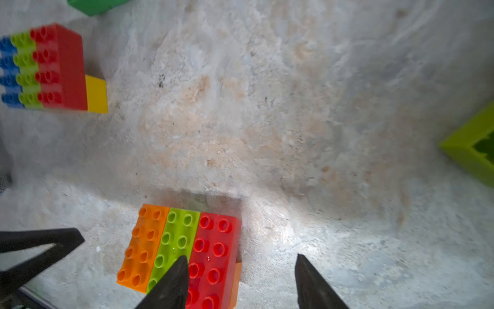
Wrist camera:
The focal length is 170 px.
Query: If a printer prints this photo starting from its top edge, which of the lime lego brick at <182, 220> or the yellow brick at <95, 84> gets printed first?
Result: the yellow brick
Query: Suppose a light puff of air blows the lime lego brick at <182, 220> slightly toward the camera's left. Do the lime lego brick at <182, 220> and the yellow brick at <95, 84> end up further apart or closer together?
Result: closer together
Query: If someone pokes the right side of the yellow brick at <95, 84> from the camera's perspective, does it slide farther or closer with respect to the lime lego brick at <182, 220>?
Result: farther
